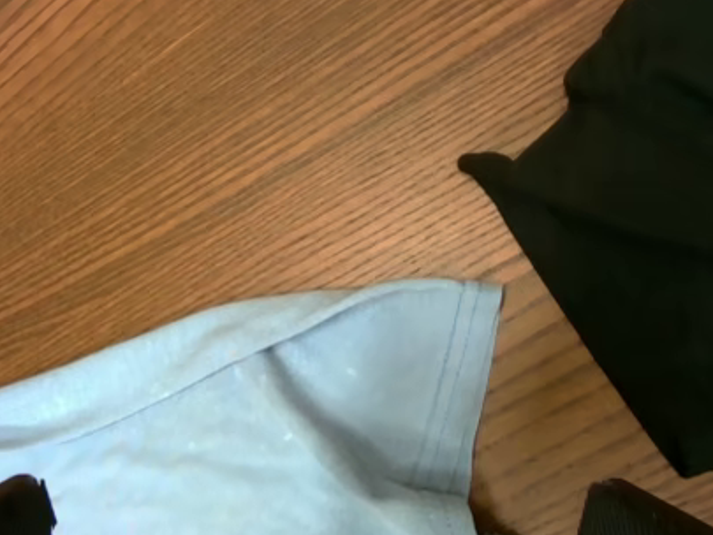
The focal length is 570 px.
Along the approach direction, how far must the gripper still advance to reach the black garment at (690, 201)? -> Along the tool axis, the black garment at (690, 201) sits beyond the tool tip by 134 mm.
Operator question: how far should I jog the arm left/right and up/down to center on the black garment at (690, 201)? -> The in-plane displacement between the gripper axis and the black garment at (690, 201) amounts to 138 mm right and 17 mm up.
